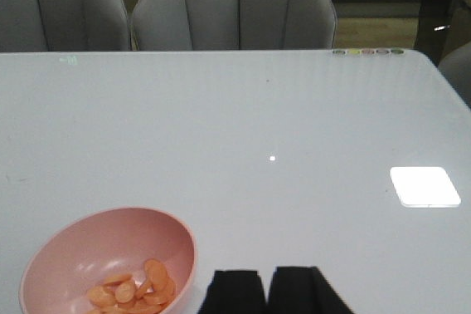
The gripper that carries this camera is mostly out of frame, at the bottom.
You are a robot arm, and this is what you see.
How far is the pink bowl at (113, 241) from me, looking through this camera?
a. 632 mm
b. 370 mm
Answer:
b
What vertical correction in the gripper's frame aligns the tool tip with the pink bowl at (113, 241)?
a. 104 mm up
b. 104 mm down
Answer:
b
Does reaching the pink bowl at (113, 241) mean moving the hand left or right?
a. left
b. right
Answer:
a
